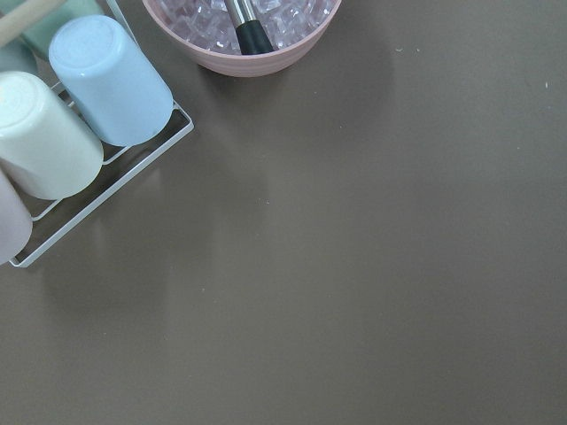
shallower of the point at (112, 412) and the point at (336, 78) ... point at (112, 412)
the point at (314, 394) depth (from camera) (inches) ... 16
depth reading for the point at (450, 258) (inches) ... 17
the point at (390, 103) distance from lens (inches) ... 18
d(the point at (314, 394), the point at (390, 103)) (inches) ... 13
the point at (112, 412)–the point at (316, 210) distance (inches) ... 11
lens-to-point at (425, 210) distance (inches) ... 17
